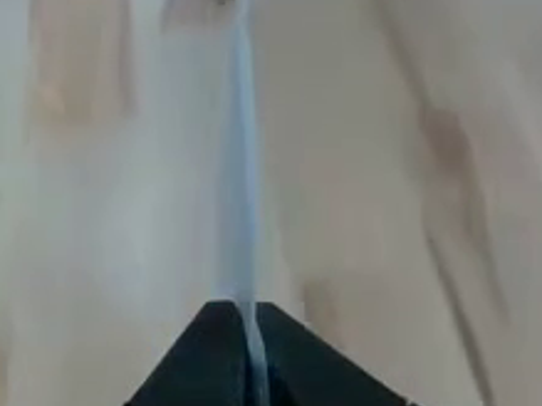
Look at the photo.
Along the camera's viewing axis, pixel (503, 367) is 231 mm out.
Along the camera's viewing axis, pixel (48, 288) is 251 mm out.
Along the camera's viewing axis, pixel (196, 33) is 326 mm out.
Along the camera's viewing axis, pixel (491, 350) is 234 mm out.
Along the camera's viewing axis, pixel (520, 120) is 290 mm out.
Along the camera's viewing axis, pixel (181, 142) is 288 mm out.
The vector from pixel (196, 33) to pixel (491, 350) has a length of 170 mm.
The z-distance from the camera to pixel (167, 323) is 242 mm.
